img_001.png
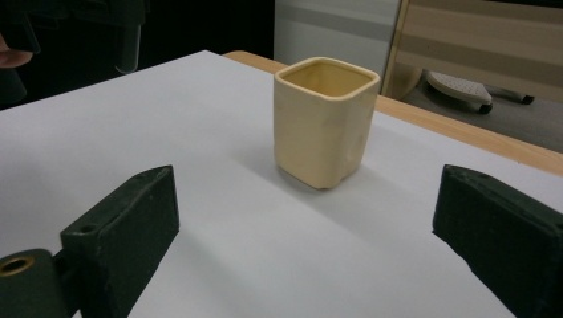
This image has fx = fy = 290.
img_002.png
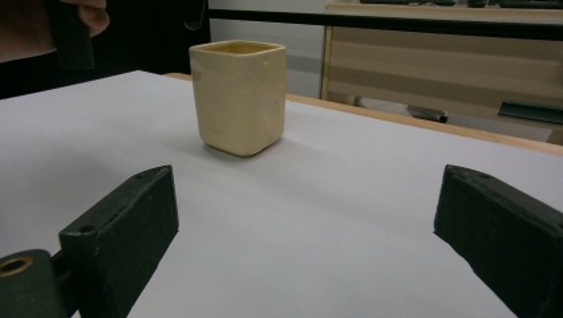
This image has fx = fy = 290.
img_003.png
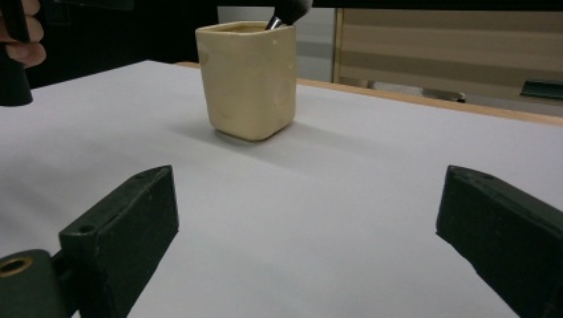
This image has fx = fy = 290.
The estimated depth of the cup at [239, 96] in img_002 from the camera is 27cm.
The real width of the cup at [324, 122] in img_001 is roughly 10cm.
